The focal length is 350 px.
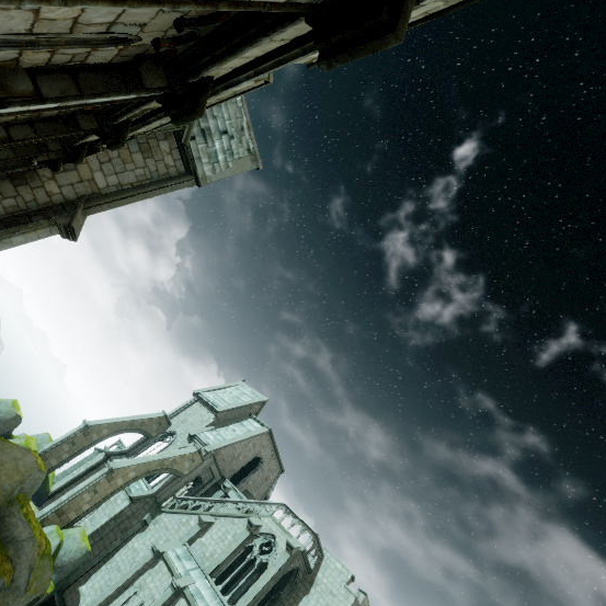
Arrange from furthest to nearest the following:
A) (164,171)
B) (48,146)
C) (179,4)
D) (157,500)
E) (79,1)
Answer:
(157,500) > (164,171) > (48,146) > (179,4) > (79,1)

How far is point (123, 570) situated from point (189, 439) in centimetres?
1067

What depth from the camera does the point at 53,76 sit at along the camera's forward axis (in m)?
3.59

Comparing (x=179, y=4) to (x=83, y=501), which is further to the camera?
(x=83, y=501)

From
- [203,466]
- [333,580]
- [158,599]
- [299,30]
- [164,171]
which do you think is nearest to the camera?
[299,30]

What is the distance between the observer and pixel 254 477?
3488cm

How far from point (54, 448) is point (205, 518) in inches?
553

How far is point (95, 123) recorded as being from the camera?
659 cm

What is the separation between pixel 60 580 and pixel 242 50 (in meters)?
30.6

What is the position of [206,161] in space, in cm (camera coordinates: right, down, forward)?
(-456, -657, 1643)

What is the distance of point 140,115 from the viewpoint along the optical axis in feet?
22.2

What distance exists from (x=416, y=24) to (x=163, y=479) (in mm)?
33277

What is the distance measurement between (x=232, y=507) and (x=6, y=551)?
14.0m

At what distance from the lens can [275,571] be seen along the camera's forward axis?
21406mm

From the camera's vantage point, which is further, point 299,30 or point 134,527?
point 134,527

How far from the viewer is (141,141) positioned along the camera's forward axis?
1415 centimetres

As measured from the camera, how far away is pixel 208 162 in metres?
16.6

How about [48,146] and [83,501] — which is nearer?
[48,146]

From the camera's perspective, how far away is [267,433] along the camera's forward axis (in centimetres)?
3494

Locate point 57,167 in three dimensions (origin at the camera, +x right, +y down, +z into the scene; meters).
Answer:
(-8.16, -4.48, 11.50)

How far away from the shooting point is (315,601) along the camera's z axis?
22.1 meters

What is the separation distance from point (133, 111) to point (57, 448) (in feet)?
105

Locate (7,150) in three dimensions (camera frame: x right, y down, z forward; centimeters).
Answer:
(-711, -363, 830)
